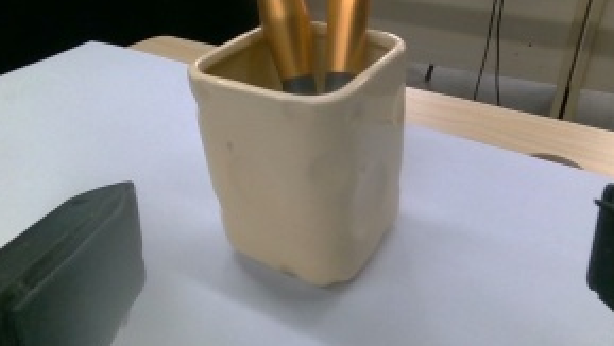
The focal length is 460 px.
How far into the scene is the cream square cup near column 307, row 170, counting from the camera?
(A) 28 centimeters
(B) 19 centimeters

B

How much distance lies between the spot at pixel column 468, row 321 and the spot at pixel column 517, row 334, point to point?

2 centimeters

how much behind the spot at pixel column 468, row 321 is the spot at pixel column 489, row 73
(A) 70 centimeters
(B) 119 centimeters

B

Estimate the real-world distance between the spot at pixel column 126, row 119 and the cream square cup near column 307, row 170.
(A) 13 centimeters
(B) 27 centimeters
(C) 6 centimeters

B

